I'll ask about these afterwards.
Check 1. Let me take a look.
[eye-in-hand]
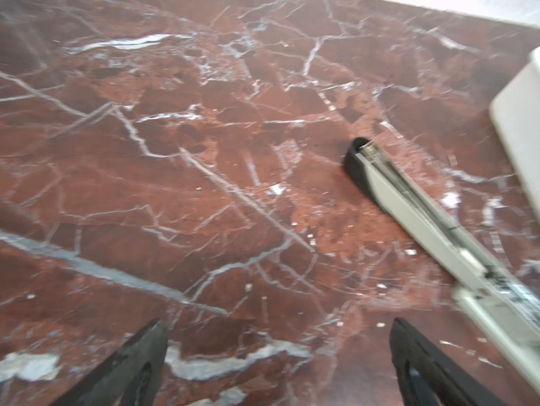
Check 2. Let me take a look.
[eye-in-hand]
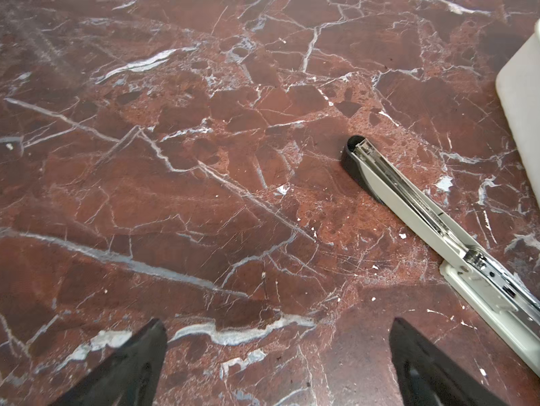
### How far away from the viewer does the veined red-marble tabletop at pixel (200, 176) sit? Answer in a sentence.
The camera is separated from the veined red-marble tabletop at pixel (200, 176) by 23.4 cm.

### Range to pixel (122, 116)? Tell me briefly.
The depth of pixel (122, 116) is 25.7 cm.

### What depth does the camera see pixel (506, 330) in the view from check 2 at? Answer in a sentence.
The range from the camera to pixel (506, 330) in the view from check 2 is 18.3 cm.

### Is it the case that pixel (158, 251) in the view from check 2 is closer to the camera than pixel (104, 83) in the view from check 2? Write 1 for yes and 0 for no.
1

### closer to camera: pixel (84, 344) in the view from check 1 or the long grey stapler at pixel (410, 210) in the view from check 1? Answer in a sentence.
Between the long grey stapler at pixel (410, 210) in the view from check 1 and pixel (84, 344) in the view from check 1, the nearer to the camera turns out to be pixel (84, 344) in the view from check 1.

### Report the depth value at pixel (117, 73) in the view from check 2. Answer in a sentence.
The camera sees pixel (117, 73) in the view from check 2 at a depth of 27.8 cm.

